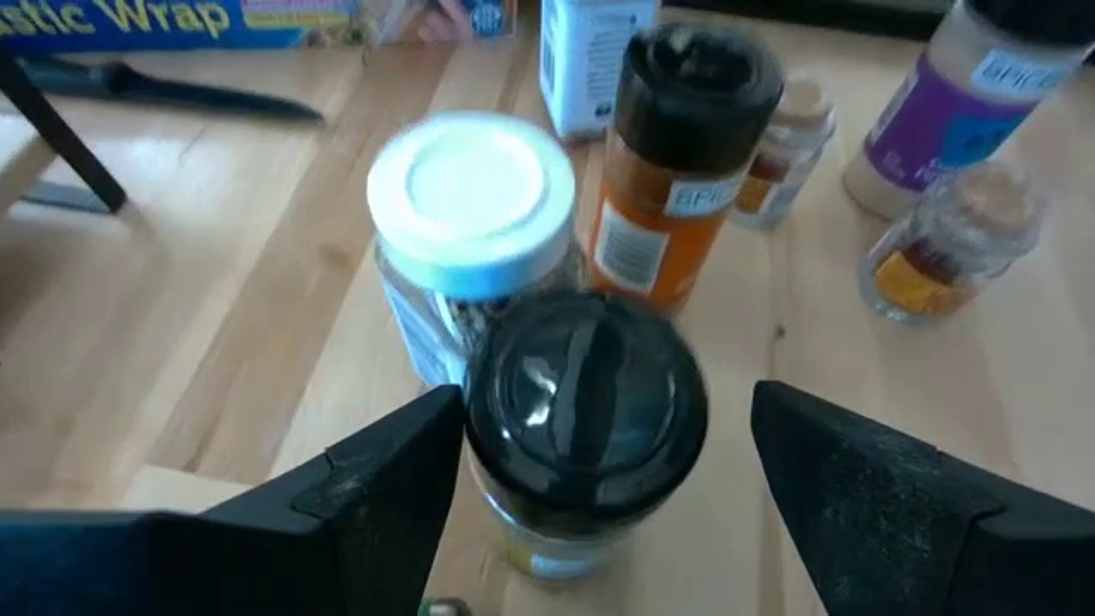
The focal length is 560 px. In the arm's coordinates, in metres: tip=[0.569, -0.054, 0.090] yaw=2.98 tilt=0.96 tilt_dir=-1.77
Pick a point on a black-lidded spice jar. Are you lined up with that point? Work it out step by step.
Black-lidded spice jar: pixel (582, 411)
Going straight down, the gripper lands at: (602, 409)
Error right in the image ≈ -0.006 m
Error up in the image ≈ -0.008 m
Image right, in the arm's axes = (cos(yaw), sin(yaw)) = (cos(2.98), sin(2.98)) = (-0.987, 0.161)
Image up, in the arm's axes = (-sin(yaw), cos(yaw)) = (-0.161, -0.987)
Move = error right · image right + error up · image up = -0.006 · (-0.987, 0.161) + (-0.008) · (-0.161, -0.987) = (0.007, 0.007) m
New position = tip + move = (0.569, -0.054) + (0.007, 0.007) = (0.576, -0.047) m
Distance to move = √(0.007² + 0.007²) = 0.010 m
Lined up (within 0.02 m)? 0.010 < 0.02, so yes
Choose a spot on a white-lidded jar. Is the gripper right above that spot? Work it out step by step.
White-lidded jar: pixel (471, 195)
Going straight down, the gripper lands at: (602, 409)
Error right in the image ≈ -0.028 m
Error up in the image ≈ 0.040 m
Image right, in the arm's axes = (cos(yaw), sin(yaw)) = (cos(2.98), sin(2.98)) = (-0.987, 0.161)
Image up, in the arm's axes = (-sin(yaw), cos(yaw)) = (-0.161, -0.987)
Move = error right · image right + error up · image up = -0.028 · (-0.987, 0.161) + 0.040 · (-0.161, -0.987) = (0.021, -0.044) m
New position = tip + move = (0.569, -0.054) + (0.021, -0.044) = (0.590, -0.098) m
Distance to move = √(0.021² + (-0.044)²) = 0.049 m
Lined up (within 0.02 m)? 0.049 ≥ 0.02, so no
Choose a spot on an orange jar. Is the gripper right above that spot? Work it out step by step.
Orange jar: pixel (666, 189)
Going straight down, the gripper lands at: (602, 409)
Error right in the image ≈ 0.024 m
Error up in the image ≈ 0.076 m
Image right, in the arm's axes = (cos(yaw), sin(yaw)) = (cos(2.98), sin(2.98)) = (-0.987, 0.161)
Image up, in the arm's axes = (-sin(yaw), cos(yaw)) = (-0.161, -0.987)
Move = error right · image right + error up · image up = 0.024 · (-0.987, 0.161) + 0.076 · (-0.161, -0.987) = (-0.036, -0.071) m
New position = tip + move = (0.569, -0.054) + (-0.036, -0.071) = (0.533, -0.125) m
Distance to move = √((-0.036)² + (-0.071)²) = 0.080 m
Lined up (within 0.02 m)? 0.080 ≥ 0.02, so no
